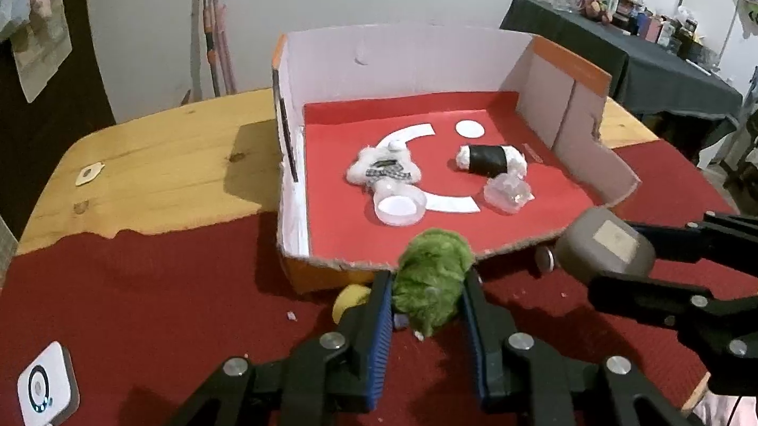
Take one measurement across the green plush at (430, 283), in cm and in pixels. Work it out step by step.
Real size ~ 2.3 cm
Endpoints: (395, 271), (461, 294)
Size in the image = sqrt((461 - 395)**2 + (294 - 271)**2) = 70 px
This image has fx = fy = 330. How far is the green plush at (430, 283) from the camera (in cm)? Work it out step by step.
Distance from the camera = focal length * real size / size in the image = 330 * 2.3 / 70 = 10.8 cm
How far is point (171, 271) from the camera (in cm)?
18.8
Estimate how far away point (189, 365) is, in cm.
14.4
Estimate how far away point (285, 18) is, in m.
1.011
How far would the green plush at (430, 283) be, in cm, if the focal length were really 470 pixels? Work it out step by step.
Distance from the camera = focal length * real size / size in the image = 470 * 2.3 / 70 = 15.4 cm
